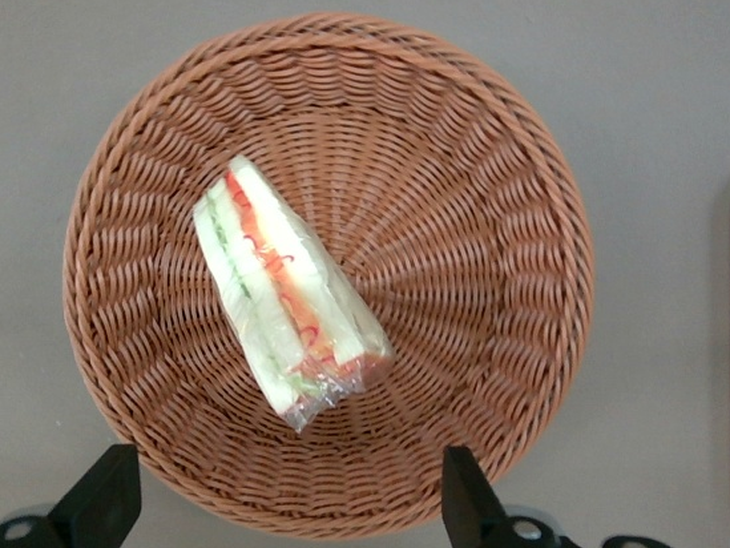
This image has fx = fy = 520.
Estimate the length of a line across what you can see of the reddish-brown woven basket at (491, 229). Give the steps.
Real span ≈ 28.9 cm
Edge pixels: (151, 81), (506, 471)
Apparent span = √((506 − 151)² + (471 − 81)²) = 527 px
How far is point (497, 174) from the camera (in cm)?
29.5
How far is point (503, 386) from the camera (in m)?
0.311
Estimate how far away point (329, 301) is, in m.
0.225
